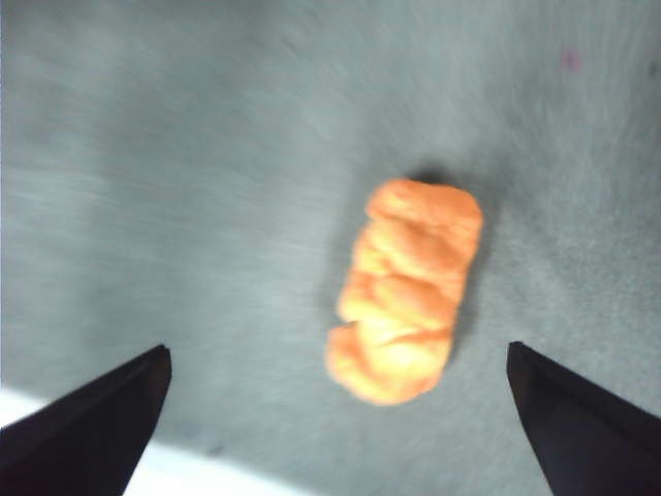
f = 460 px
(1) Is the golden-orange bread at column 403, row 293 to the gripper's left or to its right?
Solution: Right, judging by the image.
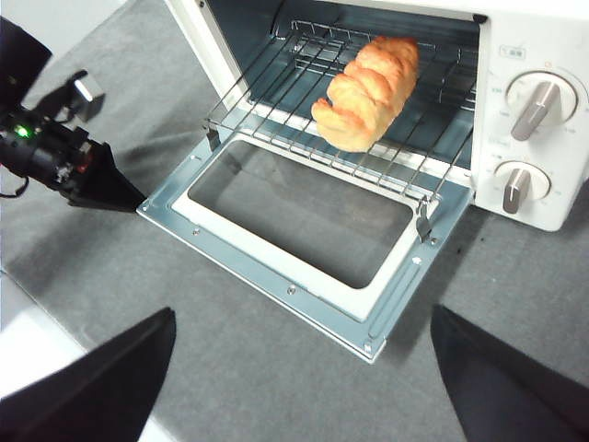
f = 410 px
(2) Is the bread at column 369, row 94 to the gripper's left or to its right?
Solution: Right, judging by the image.
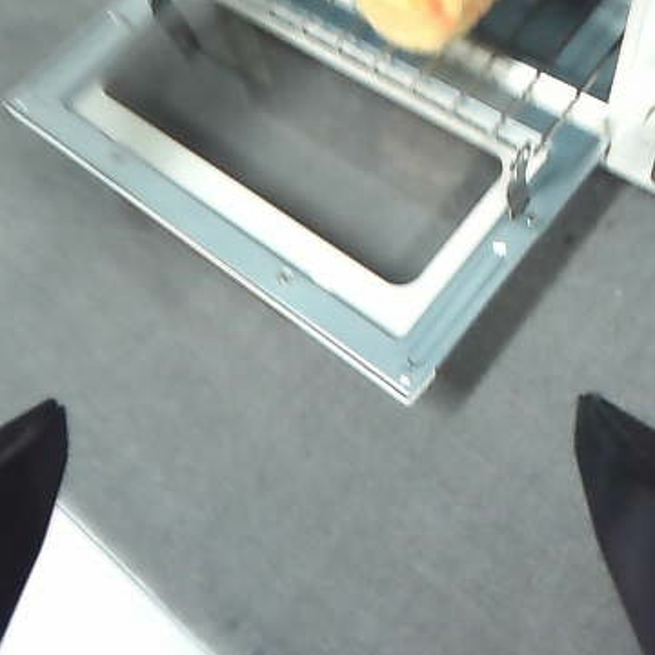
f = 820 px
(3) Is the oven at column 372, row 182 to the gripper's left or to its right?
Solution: Right, judging by the image.
